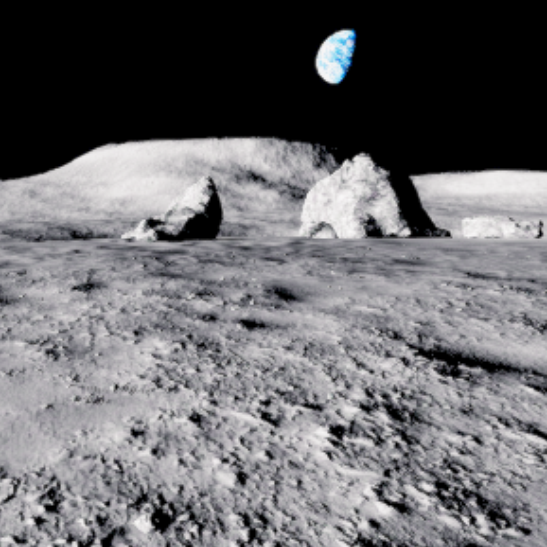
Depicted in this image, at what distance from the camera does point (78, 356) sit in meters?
3.30

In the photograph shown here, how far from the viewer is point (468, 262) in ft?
31.5

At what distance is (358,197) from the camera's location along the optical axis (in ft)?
121

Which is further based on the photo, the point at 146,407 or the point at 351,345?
the point at 351,345

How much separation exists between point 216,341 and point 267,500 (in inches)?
76.1

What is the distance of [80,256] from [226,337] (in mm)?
6570

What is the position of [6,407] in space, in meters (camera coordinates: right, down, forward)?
(-1.15, 0.58, 2.48)

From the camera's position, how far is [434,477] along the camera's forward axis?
2078mm

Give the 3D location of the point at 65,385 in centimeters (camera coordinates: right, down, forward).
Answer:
(-101, 54, 281)

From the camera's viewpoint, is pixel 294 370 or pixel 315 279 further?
pixel 315 279

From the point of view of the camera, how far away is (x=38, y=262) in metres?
8.26

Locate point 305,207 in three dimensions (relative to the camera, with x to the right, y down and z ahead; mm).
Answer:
(1720, -4149, 38688)

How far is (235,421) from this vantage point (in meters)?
2.46

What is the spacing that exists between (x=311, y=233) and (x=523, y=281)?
30.0 metres

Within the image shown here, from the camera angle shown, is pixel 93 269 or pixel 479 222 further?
pixel 479 222

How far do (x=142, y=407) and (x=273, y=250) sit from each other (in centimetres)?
966

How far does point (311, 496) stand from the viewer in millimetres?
1898

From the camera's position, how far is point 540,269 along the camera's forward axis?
8.39 meters

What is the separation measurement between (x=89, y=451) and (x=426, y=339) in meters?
2.41

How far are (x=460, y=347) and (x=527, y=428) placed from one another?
4.09 feet

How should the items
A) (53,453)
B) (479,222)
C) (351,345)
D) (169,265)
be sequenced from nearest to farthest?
(53,453) < (351,345) < (169,265) < (479,222)

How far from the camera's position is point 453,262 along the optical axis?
9.52m

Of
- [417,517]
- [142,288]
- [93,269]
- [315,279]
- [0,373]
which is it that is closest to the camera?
[417,517]
